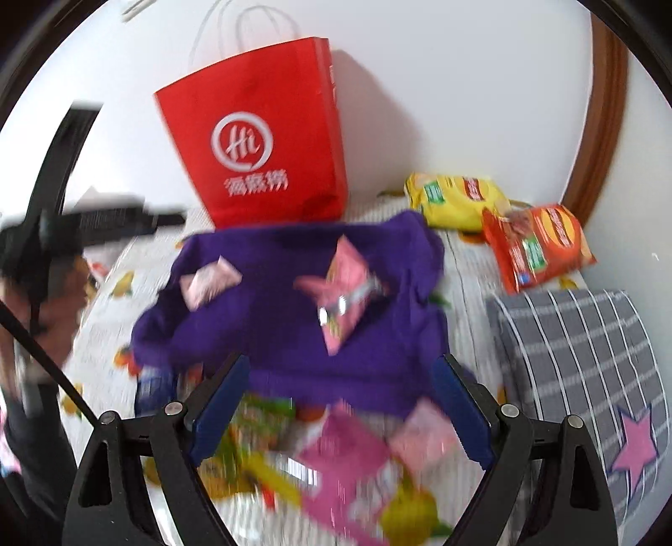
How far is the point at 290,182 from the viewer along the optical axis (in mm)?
323

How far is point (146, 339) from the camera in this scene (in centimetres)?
24.5

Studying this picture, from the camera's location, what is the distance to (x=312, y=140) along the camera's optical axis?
276mm

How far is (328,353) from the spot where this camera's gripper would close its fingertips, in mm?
125

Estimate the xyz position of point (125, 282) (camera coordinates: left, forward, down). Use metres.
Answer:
(0.408, 0.365, -0.007)

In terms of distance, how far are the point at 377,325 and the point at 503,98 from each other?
15.99 inches

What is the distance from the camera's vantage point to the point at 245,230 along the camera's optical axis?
1.135 ft

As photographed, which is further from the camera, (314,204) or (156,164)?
(156,164)

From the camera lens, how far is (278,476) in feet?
0.394

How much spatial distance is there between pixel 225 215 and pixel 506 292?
421 millimetres

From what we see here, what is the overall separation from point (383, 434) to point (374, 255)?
21.1cm

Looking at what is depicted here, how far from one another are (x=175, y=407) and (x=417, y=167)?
45.8cm

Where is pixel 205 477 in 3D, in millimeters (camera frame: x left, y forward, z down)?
(109, 144, 153)

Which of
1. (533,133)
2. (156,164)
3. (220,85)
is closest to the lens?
(220,85)

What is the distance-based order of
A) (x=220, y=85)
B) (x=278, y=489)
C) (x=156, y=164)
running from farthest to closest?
(x=156, y=164) → (x=220, y=85) → (x=278, y=489)

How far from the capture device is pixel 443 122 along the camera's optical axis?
33.1 centimetres

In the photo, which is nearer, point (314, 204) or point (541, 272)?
point (541, 272)

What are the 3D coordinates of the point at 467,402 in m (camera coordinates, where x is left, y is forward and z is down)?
(-0.045, 0.078, 0.042)

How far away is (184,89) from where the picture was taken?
0.207 meters

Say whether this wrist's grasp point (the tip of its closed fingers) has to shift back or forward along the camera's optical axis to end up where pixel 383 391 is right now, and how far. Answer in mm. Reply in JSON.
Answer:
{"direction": "forward", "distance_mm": 62}

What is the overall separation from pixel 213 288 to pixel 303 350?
15.0 cm

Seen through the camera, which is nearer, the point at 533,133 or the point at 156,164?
the point at 533,133

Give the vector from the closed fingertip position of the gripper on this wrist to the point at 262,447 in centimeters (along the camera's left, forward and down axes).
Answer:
(6.2, 3.8, 8.9)

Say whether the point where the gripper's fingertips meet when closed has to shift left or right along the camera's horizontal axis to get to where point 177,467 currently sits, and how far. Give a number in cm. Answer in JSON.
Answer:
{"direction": "left", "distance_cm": 4.3}

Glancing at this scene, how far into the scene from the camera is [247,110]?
0.241 meters

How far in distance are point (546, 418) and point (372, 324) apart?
20.0 centimetres

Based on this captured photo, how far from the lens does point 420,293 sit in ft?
0.806
